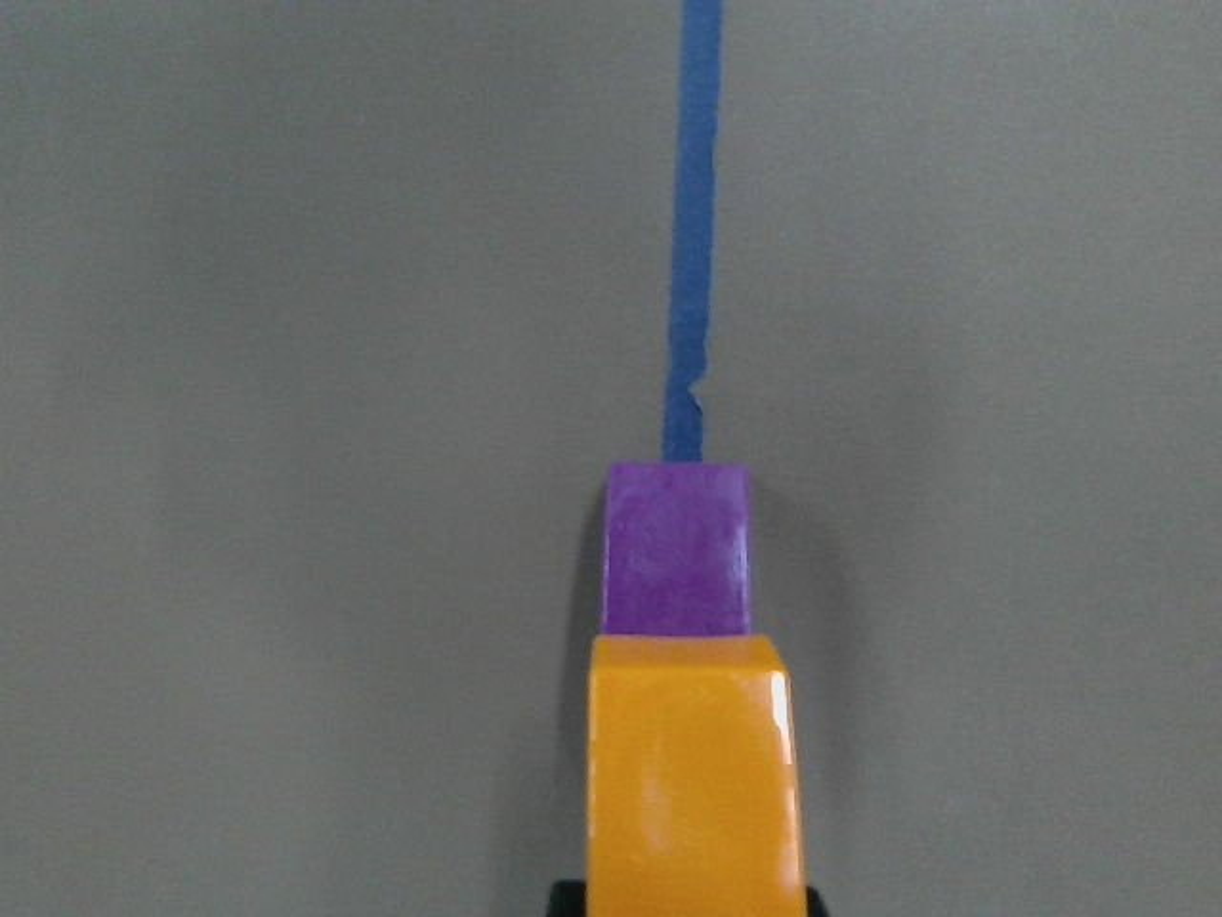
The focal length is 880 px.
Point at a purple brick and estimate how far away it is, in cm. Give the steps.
Position in the image: (676, 562)
Endpoints: (604, 549), (747, 549)
Size in the image = 747 - 604 = 143 px
Physical size ~ 3.0 cm
Depth = focal length * physical size / size in the image = 880 * 3.0 / 143 = 18.5 cm
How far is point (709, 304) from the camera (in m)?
0.217
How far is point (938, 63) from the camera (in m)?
0.213
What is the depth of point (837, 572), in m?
0.214
